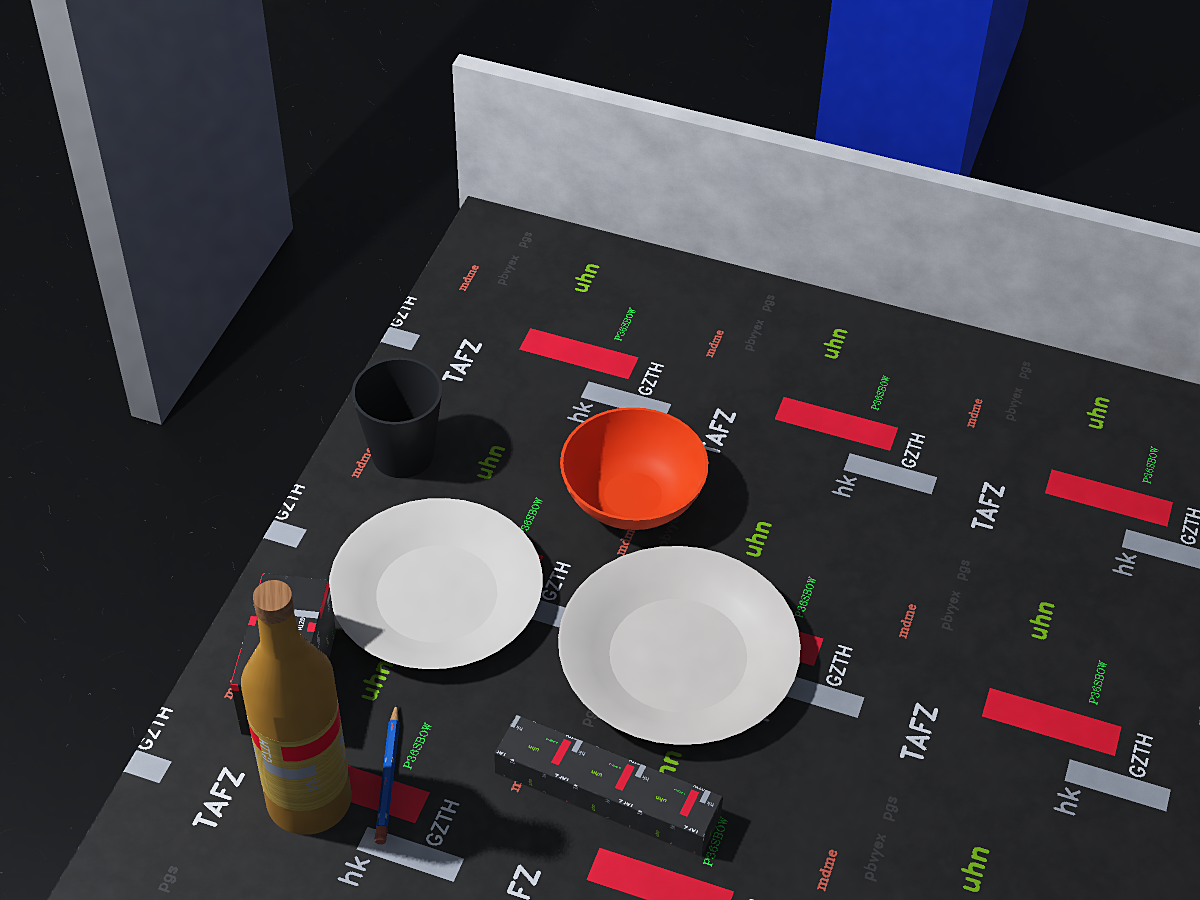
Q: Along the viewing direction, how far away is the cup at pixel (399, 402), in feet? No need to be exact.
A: 7 ft
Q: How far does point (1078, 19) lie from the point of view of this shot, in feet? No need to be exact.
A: 13 ft
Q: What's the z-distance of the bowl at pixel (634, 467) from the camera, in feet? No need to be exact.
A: 7 ft
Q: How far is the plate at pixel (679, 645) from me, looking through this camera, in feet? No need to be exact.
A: 6 ft
